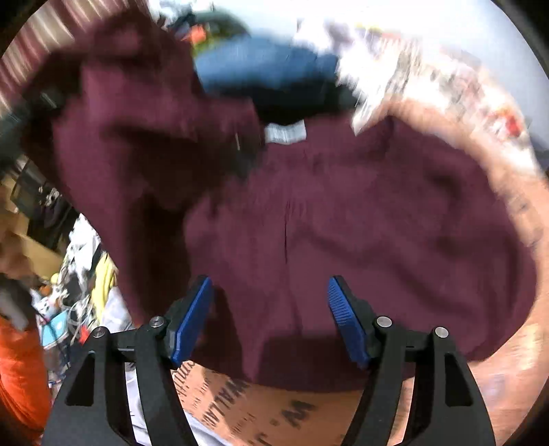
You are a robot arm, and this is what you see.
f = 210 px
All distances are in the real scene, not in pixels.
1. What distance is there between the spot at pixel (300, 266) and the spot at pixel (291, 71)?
9.3 in
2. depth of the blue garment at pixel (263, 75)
9.1 in
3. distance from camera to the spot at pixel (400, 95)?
10.6 in
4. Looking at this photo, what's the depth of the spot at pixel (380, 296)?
5.4 in
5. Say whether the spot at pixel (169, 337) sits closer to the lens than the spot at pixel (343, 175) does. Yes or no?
yes
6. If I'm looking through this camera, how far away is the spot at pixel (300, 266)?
6.6 in
